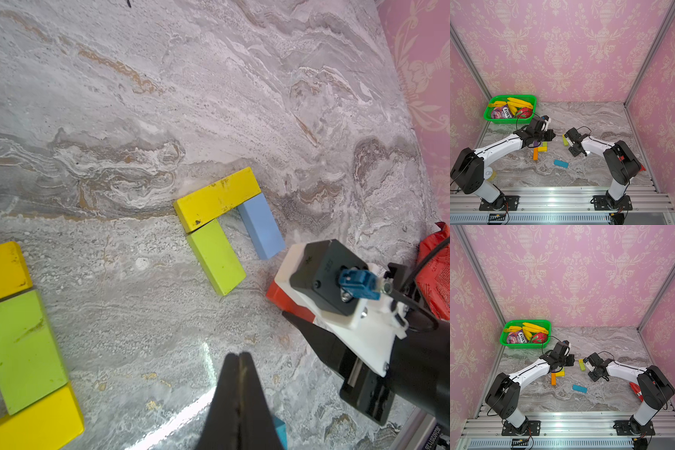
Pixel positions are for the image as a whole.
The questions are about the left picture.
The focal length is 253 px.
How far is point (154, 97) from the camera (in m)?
0.239
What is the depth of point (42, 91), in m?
0.194
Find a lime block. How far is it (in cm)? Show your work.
Pixel: (20, 351)
Edges: (4, 300), (40, 399)
Apparent size = √((40 - 4)² + (399 - 300)²) = 105 px
Actual size ≈ 6.0 cm
Distance = focal length · actual size / apparent size = 253 · 6.0 / 105 = 14.5 cm
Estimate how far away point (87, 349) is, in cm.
18.1
